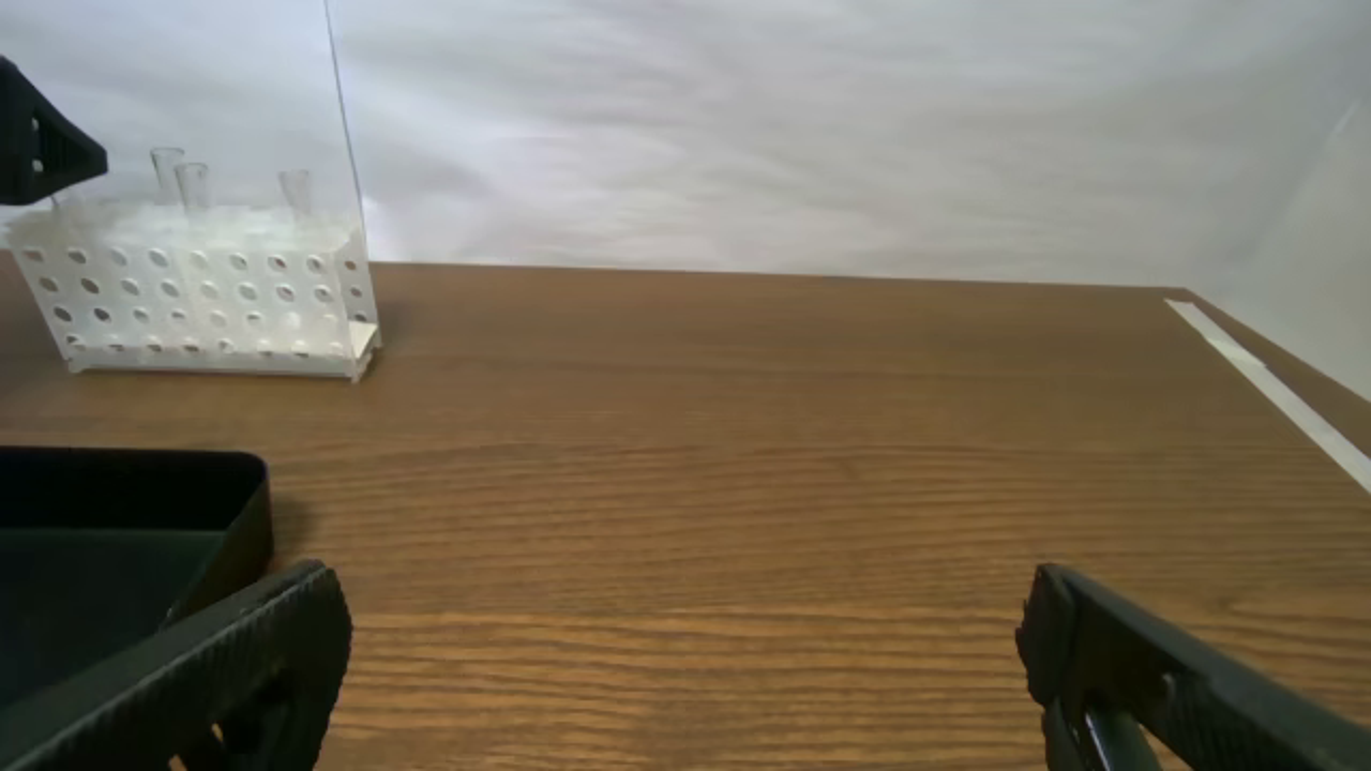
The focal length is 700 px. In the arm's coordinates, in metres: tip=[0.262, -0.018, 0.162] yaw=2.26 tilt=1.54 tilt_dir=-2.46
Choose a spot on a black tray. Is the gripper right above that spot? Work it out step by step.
Black tray: pixel (136, 525)
Where the gripper would land: below the picture
Gap right in the picture ≈ -0.251 m
Gap up in the picture ≈ 0.180 m
Picture right, in the arm's axes = (cos(yaw), sin(yaw)) = (cos(2.26), sin(2.26)) = (-0.636, 0.772)
Picture up, in the arm's axes = (-sin(yaw), cos(yaw)) = (-0.772, -0.636)
Move = gap right × picture right + gap up × picture up = -0.251 × (-0.636, 0.772) + 0.180 × (-0.772, -0.636) = (0.021, -0.308) m
Goal = tip + move = (0.262, -0.018) + (0.021, -0.308) = (0.283, -0.326) m
Length of the move = √(0.021² + (-0.308)²) = 0.309 m
Lined up (within 0.02 m)? 0.309 ≥ 0.02, so no
